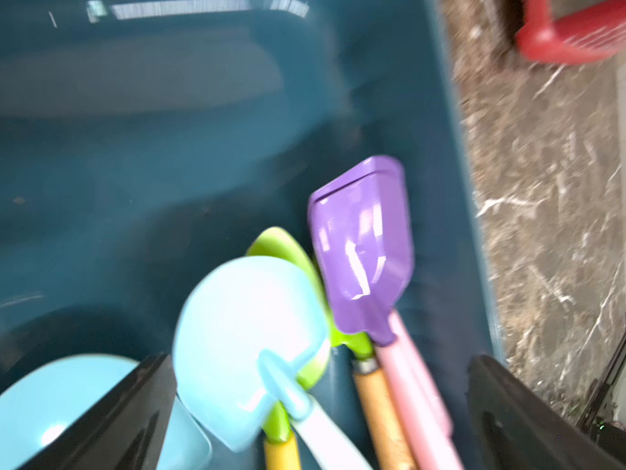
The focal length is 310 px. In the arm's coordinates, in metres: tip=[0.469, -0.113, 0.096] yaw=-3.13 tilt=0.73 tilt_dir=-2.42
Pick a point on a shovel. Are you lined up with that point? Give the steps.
Shovel: pixel (250, 331)
Spot straight below the gripper: (250, 309)
Gap right in the picture ≈ 0.001 m
Gap up in the picture ≈ -0.010 m
Picture right, in the arm's axes = (cos(yaw), sin(yaw)) = (cos(-3.13), sin(-3.13)) = (-1.000, -0.012)
Picture up, in the arm's axes = (-sin(yaw), cos(yaw)) = (0.012, -1.000)
Move = gap right × picture right + gap up × picture up = 0.001 × (-1.000, -0.012) + (-0.010) × (0.012, -1.000) = (-0.001, 0.010) m
New position = tip + move = (0.469, -0.113) + (-0.001, 0.010) = (0.468, -0.103) m
Length of the move = √((-0.001)² + 0.010²) = 0.010 m
Lined up (within 0.02 m)? 0.010 < 0.02, so yes
